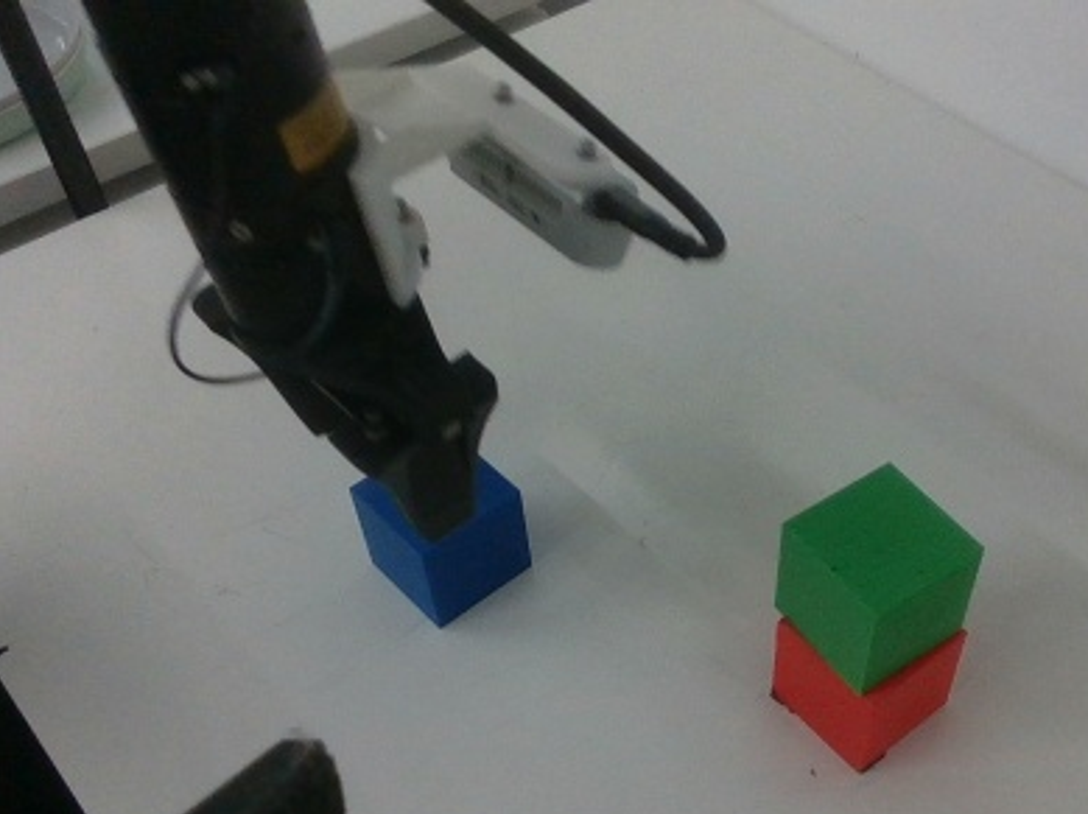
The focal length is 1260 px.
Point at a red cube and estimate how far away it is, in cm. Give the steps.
Location: (868, 723)
Endpoints: (772, 691), (942, 702)
Span in pixels = √((942 − 772)² + (702 − 691)²) = 170 px
Physical span ≈ 6.5 cm
Distance = focal length × physical span / span in pixels = 1260 × 6.5 / 170 = 48.2 cm
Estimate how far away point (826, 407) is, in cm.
61.0
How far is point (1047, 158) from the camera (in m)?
0.727
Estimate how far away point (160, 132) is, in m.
0.321
